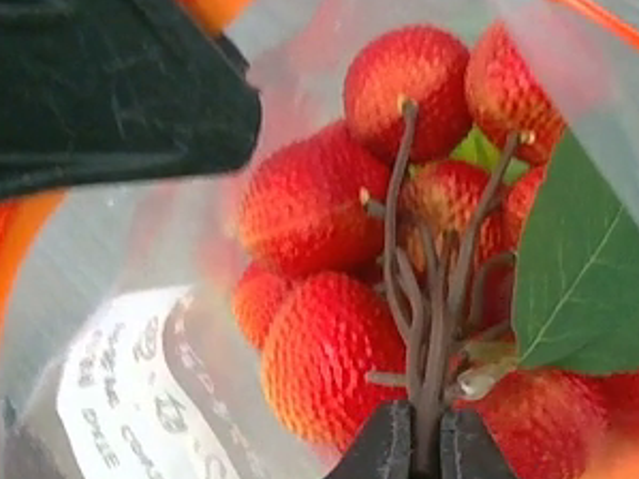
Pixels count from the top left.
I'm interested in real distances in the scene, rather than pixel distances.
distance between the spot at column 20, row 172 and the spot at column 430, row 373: 72 mm
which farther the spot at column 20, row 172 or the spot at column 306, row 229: the spot at column 306, row 229
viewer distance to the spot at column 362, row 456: 114 mm
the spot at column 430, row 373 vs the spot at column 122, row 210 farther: the spot at column 122, row 210
